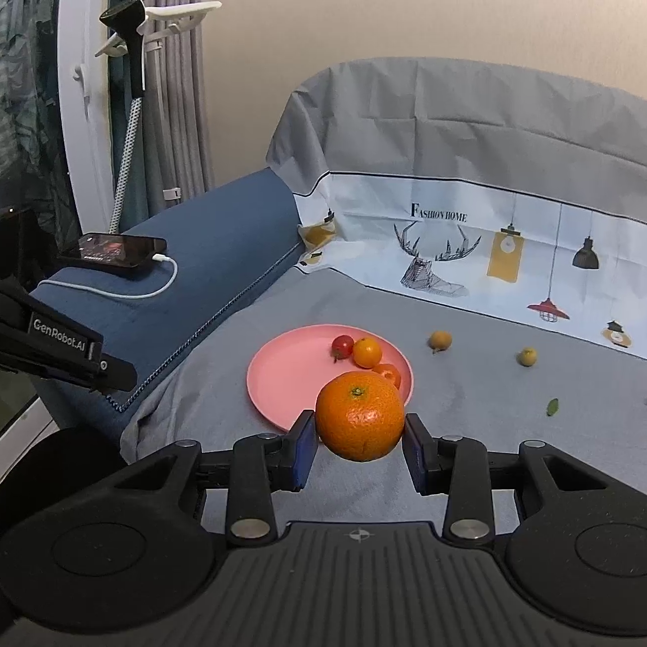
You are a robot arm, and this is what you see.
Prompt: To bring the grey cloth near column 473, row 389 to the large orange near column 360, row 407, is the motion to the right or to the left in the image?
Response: left

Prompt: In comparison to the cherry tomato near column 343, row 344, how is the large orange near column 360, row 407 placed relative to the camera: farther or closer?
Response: closer

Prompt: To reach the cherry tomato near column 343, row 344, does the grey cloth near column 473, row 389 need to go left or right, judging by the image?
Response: left

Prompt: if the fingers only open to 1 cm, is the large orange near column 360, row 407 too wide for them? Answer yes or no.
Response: yes

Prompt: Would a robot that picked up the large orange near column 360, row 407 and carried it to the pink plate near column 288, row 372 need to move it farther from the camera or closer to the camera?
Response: farther

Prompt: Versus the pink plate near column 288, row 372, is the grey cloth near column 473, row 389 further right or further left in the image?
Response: right

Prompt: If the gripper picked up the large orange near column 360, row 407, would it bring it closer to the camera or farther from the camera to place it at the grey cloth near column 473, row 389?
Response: farther

